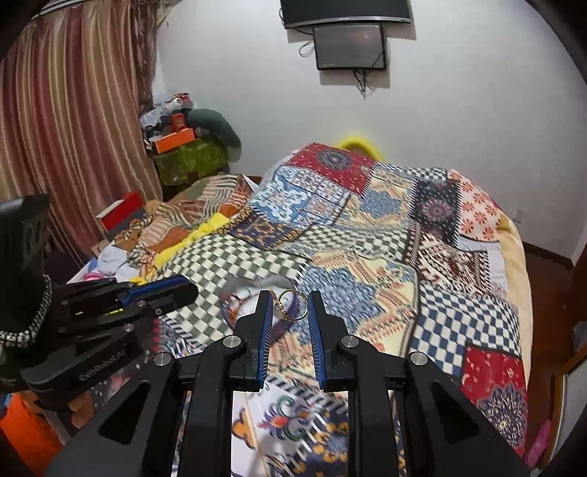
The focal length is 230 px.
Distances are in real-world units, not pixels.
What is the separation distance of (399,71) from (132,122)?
1.892 m

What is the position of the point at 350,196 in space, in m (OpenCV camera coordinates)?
(0.172, -0.123, 0.579)

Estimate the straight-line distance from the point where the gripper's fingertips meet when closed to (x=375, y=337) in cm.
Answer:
14.7

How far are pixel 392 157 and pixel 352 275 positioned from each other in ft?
3.881

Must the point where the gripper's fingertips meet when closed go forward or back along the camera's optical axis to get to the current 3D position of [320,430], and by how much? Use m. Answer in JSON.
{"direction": "forward", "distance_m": 0.020}

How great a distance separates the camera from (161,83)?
59.23 inches

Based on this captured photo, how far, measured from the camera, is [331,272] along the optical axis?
1.055ft

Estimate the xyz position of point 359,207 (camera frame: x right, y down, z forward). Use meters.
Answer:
(0.188, -0.089, 0.556)

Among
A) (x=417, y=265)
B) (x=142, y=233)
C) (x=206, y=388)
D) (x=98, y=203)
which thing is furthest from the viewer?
(x=98, y=203)

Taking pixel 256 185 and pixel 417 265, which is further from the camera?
pixel 256 185

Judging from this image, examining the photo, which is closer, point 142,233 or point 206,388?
point 206,388

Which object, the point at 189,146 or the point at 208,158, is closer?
the point at 189,146

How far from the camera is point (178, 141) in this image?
1296 mm

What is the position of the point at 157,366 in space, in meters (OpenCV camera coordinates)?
(-0.044, 0.043, 0.061)

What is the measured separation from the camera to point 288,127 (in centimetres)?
139.0

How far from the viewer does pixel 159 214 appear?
91.5 cm

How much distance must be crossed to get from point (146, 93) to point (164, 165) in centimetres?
82.9

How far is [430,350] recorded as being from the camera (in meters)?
0.204

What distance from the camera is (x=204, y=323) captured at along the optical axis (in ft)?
0.945

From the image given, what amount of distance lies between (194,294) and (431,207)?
61.3 centimetres

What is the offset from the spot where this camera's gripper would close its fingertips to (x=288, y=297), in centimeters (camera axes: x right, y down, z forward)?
(0.2, 3.0, 14.4)

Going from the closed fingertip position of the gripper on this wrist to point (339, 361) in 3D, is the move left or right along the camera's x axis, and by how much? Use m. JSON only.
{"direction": "right", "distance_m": 0.018}

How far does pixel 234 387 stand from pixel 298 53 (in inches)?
60.35

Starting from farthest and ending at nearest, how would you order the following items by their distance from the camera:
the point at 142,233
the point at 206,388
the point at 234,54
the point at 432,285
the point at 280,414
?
the point at 234,54 → the point at 142,233 → the point at 432,285 → the point at 280,414 → the point at 206,388

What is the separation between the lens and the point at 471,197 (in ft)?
1.543

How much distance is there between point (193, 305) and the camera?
300 millimetres

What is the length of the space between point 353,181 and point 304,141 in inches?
37.21
